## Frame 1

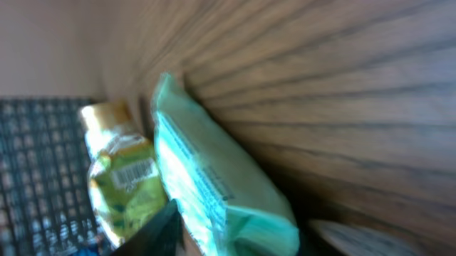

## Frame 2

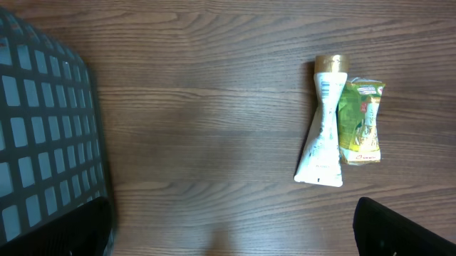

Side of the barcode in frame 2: right.
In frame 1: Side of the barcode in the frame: left.
